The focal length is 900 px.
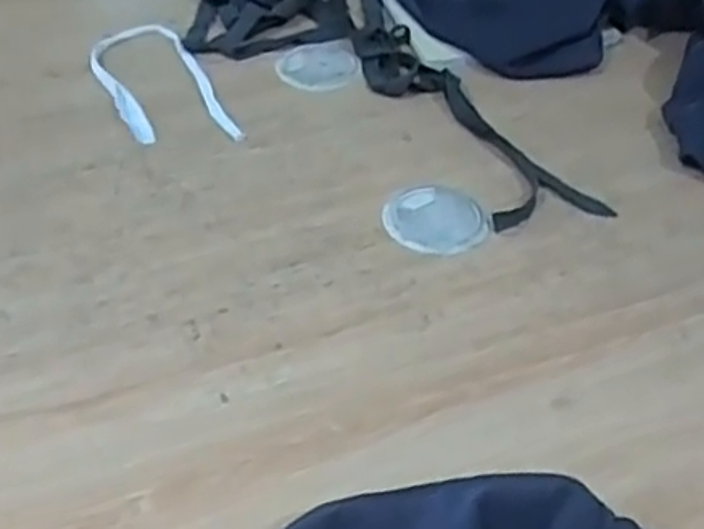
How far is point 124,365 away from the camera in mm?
488

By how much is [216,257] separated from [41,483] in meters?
0.176

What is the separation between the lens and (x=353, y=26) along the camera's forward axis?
0.751 m

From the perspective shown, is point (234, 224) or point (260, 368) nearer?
point (260, 368)

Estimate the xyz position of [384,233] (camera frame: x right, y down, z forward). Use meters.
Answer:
(0.020, -0.020, 0.577)

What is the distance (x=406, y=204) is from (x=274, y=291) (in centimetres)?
11.9

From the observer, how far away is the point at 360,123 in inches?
26.13

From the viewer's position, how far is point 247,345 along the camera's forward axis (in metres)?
0.502

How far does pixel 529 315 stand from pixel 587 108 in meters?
0.235

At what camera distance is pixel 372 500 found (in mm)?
401

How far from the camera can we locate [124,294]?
52.9cm

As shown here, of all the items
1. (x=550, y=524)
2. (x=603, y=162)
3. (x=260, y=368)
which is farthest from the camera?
(x=603, y=162)

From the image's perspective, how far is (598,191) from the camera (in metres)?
0.619

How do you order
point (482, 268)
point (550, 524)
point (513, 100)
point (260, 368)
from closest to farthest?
1. point (550, 524)
2. point (260, 368)
3. point (482, 268)
4. point (513, 100)

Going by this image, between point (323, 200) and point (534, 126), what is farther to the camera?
point (534, 126)

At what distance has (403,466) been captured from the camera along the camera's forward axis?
446 mm

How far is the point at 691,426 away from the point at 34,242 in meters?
0.394

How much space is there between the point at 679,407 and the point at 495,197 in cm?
18.2

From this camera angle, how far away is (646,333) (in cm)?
52.9

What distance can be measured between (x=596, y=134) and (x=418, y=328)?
0.824 feet

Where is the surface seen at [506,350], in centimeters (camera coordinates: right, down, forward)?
(8.8, 4.9, 51.8)

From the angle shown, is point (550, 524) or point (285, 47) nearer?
point (550, 524)

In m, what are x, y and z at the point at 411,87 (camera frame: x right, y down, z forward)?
(0.045, -0.134, 0.691)
